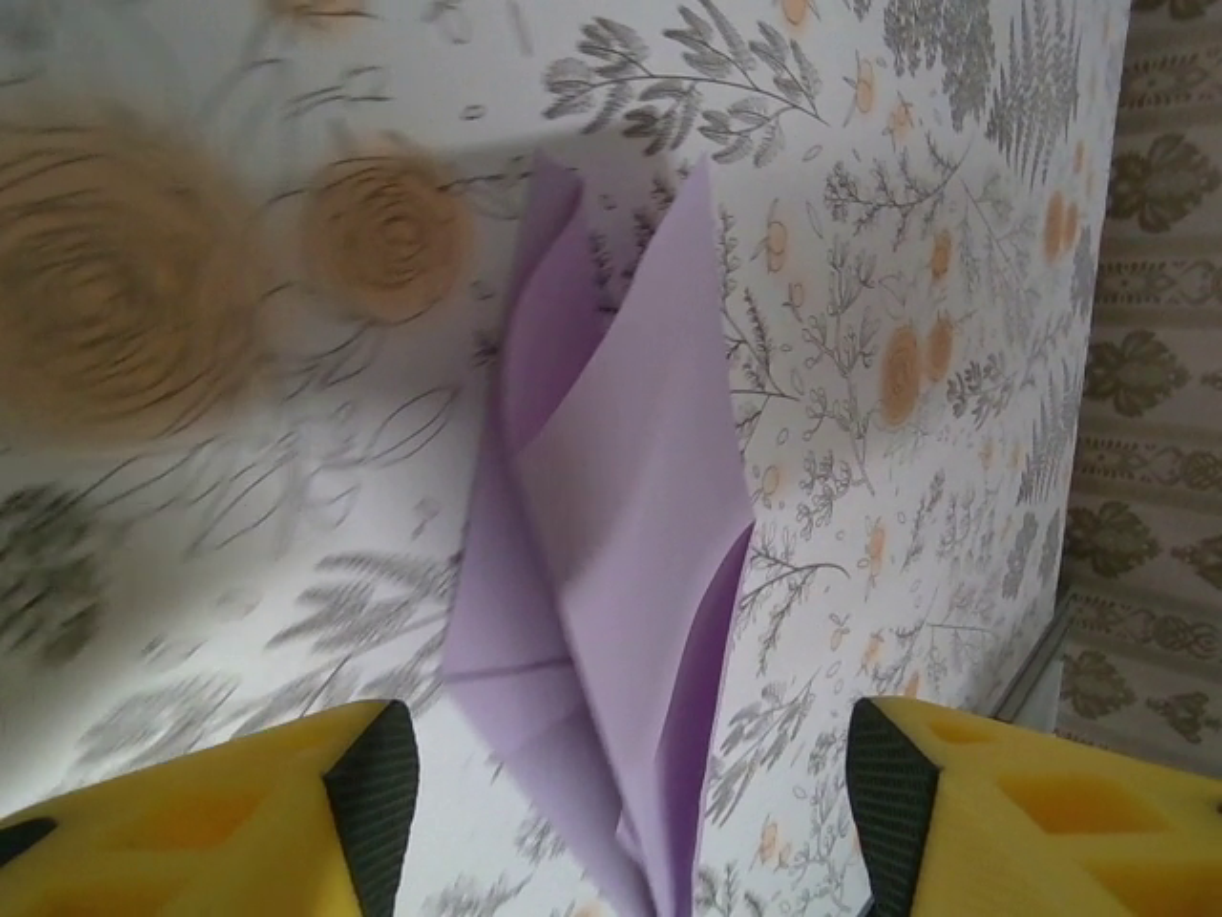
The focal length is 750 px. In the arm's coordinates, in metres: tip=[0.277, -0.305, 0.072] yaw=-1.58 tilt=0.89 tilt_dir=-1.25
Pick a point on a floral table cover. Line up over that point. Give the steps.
Floral table cover: pixel (226, 583)
Spot straight below the gripper: (386, 619)
Gap right in the image ≈ -0.025 m
Gap up in the image ≈ 0.014 m
Image right, in the arm's axes = (cos(yaw), sin(yaw)) = (cos(-1.58), sin(-1.58)) = (-0.009, -1.000)
Image up, in the arm's axes = (-sin(yaw), cos(yaw)) = (1.000, -0.009)
Move = gap right · image right + gap up · image up = -0.025 · (-0.009, -1.000) + 0.014 · (1.000, -0.009) = (0.014, 0.025) m
Goal = tip + move = (0.277, -0.305) + (0.014, 0.025) = (0.291, -0.280) m
Length of the move = √(0.014² + 0.025²) = 0.029 m
Lined up before moving (within 0.02 m)? 0.029 ≥ 0.02, so no
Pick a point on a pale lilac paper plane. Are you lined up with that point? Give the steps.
Pale lilac paper plane: pixel (608, 530)
Spot straight below the gripper: (386, 619)
Gap right in the image ≈ 0.055 m
Gap up in the image ≈ 0.004 m
Image right, in the arm's axes = (cos(yaw), sin(yaw)) = (cos(-1.58), sin(-1.58)) = (-0.009, -1.000)
Image up, in the arm's axes = (-sin(yaw), cos(yaw)) = (1.000, -0.009)
Move = gap right · image right + gap up · image up = 0.055 · (-0.009, -1.000) + 0.004 · (1.000, -0.009) = (0.004, -0.055) m
Goal = tip + move = (0.277, -0.305) + (0.004, -0.055) = (0.281, -0.360) m
Length of the move = √(0.004² + (-0.055)²) = 0.055 m
Lined up (within 0.02 m)? 0.055 ≥ 0.02, so no
